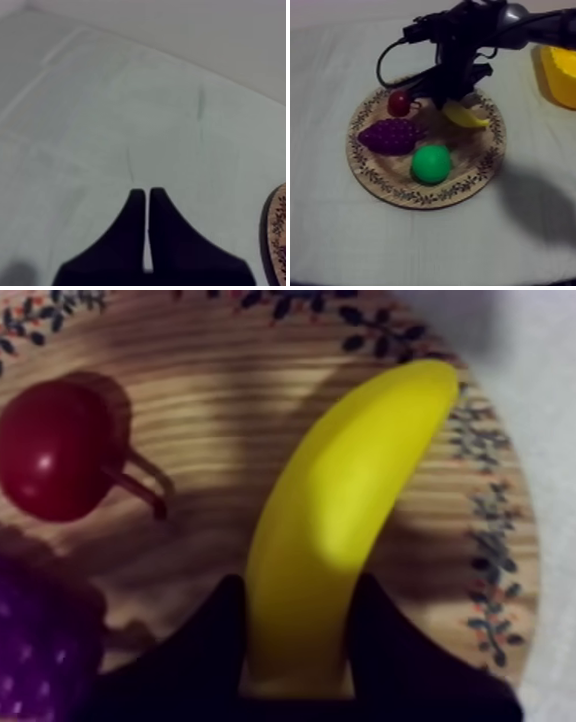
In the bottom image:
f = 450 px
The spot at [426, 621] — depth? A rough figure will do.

The camera is 16 cm from the spot at [426, 621].

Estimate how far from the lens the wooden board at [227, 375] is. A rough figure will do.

Maybe 15 cm.

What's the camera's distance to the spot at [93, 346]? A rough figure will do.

Roughly 14 cm from the viewpoint.

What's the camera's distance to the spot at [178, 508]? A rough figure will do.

Depth: 16 cm.

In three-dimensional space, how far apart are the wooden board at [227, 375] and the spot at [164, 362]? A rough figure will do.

Straight line: 2 cm.

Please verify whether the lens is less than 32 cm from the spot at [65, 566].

Yes

